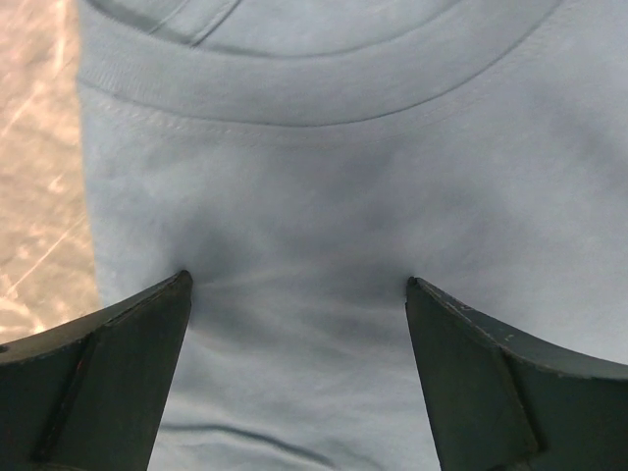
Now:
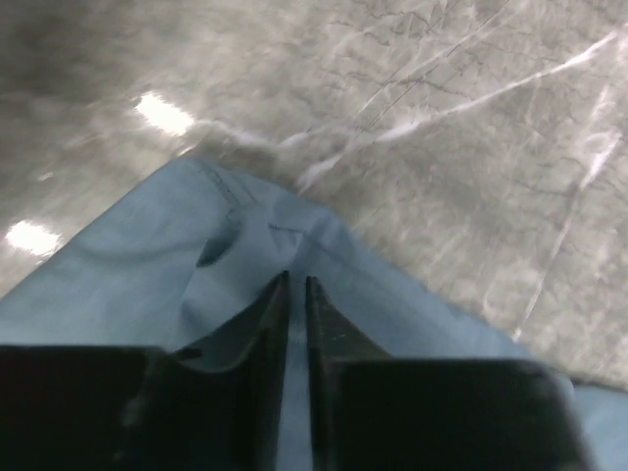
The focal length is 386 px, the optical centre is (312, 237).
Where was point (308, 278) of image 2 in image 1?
moved
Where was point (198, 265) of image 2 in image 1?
out of view
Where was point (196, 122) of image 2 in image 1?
out of view
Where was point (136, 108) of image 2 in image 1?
out of view
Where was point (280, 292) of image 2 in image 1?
moved
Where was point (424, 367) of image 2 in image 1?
on the gripper
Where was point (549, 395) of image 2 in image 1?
on the gripper
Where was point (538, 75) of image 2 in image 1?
out of view
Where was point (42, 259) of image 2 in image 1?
out of view
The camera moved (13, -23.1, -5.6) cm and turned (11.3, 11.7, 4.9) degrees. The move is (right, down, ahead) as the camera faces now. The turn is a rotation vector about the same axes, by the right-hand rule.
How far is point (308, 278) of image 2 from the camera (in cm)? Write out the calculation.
Match in image 1: it moved, so can't triangulate
Depth by eye ≈ 16.2 cm
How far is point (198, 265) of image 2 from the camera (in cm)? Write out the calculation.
Match in image 1: out of view, so can't triangulate
Depth by eye ≈ 15.2 cm
